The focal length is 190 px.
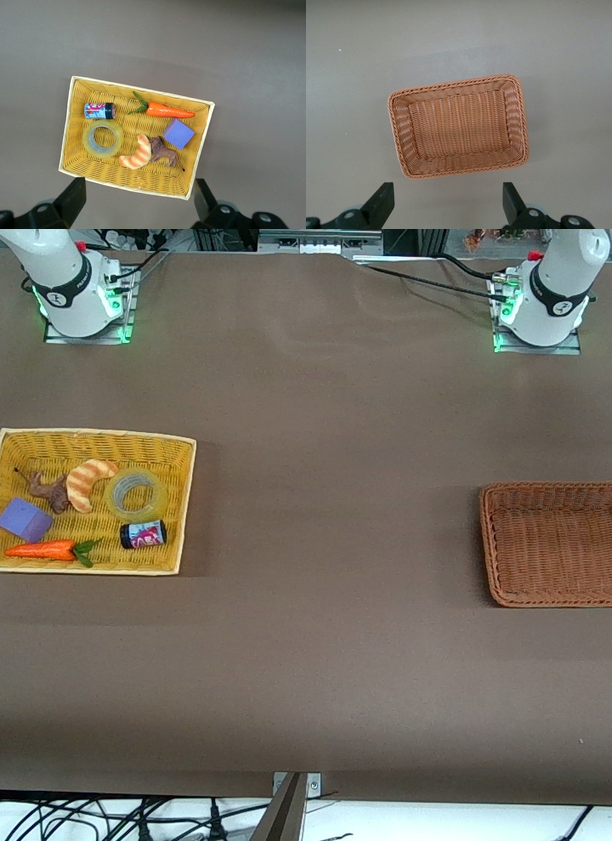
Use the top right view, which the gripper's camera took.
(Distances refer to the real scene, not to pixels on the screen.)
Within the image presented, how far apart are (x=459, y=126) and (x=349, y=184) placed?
15.59 inches

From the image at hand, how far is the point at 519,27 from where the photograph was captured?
0.495 m

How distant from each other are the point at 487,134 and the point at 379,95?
329mm

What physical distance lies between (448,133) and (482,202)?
9.56 inches

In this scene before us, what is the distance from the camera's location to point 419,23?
0.501m

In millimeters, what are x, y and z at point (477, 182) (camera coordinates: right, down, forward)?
(53, 200, 561)

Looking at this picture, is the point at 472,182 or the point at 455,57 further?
the point at 472,182

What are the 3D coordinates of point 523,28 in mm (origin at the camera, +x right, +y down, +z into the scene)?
(170, -236, 495)

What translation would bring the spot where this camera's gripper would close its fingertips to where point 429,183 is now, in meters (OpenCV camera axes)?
(-0.084, 0.143, 0.402)

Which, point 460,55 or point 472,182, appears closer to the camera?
point 460,55

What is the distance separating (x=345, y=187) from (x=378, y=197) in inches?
22.47

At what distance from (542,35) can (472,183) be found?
46.7 cm

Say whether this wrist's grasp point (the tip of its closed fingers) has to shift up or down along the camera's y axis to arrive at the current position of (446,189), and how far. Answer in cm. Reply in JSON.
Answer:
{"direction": "down", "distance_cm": 16.1}

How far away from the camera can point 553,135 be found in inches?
21.01

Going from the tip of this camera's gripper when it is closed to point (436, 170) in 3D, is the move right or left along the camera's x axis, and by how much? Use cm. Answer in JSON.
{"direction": "left", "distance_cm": 5.5}

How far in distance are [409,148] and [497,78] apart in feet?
1.001

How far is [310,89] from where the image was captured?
1.756ft

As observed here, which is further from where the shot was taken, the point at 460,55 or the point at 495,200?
the point at 495,200

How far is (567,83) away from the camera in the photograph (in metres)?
0.512

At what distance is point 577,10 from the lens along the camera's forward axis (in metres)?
0.485

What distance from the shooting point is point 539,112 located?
526 mm

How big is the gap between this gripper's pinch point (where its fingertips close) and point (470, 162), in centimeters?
35.7

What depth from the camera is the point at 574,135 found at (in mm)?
532

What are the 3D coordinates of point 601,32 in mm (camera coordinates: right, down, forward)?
(375, -225, 490)

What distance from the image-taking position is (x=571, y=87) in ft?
1.684
